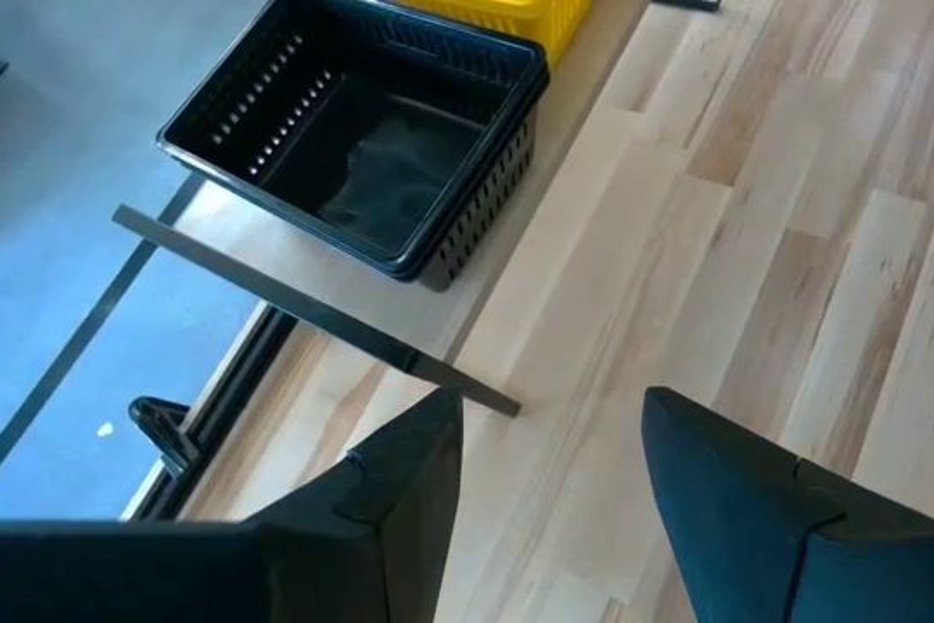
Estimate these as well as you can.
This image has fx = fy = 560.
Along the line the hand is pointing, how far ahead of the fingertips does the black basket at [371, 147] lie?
0.210 m
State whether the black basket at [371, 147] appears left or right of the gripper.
left
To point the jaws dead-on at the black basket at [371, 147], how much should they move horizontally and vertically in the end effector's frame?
0.086 m left and 0.038 m up
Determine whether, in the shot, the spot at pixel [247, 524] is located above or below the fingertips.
below
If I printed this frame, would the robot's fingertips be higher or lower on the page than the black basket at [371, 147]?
lower
